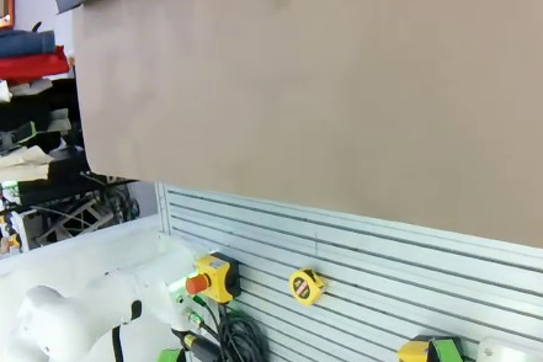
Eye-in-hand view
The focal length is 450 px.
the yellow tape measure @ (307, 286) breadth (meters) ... 0.059
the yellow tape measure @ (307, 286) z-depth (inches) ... 29.0
